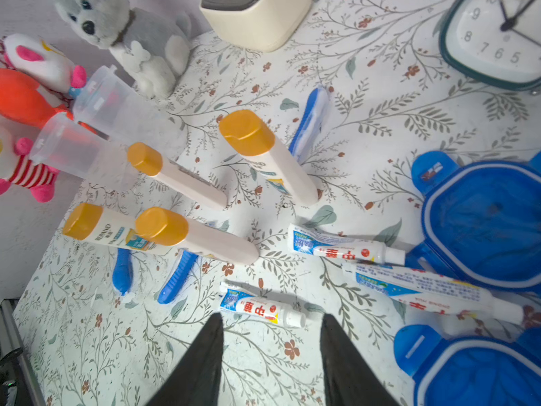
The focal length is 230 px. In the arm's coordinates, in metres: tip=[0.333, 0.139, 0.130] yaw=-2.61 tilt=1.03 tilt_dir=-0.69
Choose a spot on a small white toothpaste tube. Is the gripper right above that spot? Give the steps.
Small white toothpaste tube: at (433, 292)
Where the gripper would land: (343, 326)
Error right in the image ≈ 0.067 m
Error up in the image ≈ 0.020 m
Image right, in the arm's axes = (cos(yaw), sin(yaw)) = (cos(-2.61), sin(-2.61)) = (-0.862, -0.507)
Image up, in the arm's axes = (-sin(yaw), cos(yaw)) = (0.507, -0.862)
Move = error right * image right + error up * image up = 0.067 * (-0.862, -0.507) + 0.020 * (0.507, -0.862) = (-0.048, -0.051) m
Target = tip + move = (0.333, 0.139) + (-0.048, -0.051) = (0.285, 0.088) m
Length of the move = sqrt((-0.048)^2 + (-0.051)^2) = 0.070 m
Lined up (within 0.02 m)? 0.070 >= 0.02, so no
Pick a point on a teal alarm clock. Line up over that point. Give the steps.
Teal alarm clock: at (512, 43)
Where the gripper would land: (343, 326)
Error right in the image ≈ 0.155 m
Error up in the image ≈ 0.171 m
Image right, in the arm's axes = (cos(yaw), sin(yaw)) = (cos(-2.61), sin(-2.61)) = (-0.862, -0.507)
Image up, in the arm's axes = (-sin(yaw), cos(yaw)) = (0.507, -0.862)
Move = error right * image right + error up * image up = 0.155 * (-0.862, -0.507) + 0.171 * (0.507, -0.862) = (-0.047, -0.226) m
Target = tip + move = (0.333, 0.139) + (-0.047, -0.226) = (0.286, -0.087) m
Length of the move = sqrt((-0.047)^2 + (-0.226)^2) = 0.231 m
Lined up already (within 0.02 m)? 0.231 >= 0.02, so no
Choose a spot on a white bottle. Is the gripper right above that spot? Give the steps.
White bottle: at (248, 134)
Where the gripper would land: (343, 326)
Error right in the image ≈ -0.016 m
Error up in the image ≈ 0.102 m
Image right, in the arm's axes = (cos(yaw), sin(yaw)) = (cos(-2.61), sin(-2.61)) = (-0.862, -0.507)
Image up, in the arm's axes = (-sin(yaw), cos(yaw)) = (0.507, -0.862)
Move = error right * image right + error up * image up = -0.016 * (-0.862, -0.507) + 0.102 * (0.507, -0.862) = (0.066, -0.080) m
Target = tip + move = (0.333, 0.139) + (0.066, -0.080) = (0.399, 0.059) m
Length of the move = sqrt(0.066^2 + (-0.080)^2) = 0.104 m
Lined up (within 0.02 m)? 0.104 >= 0.02, so no
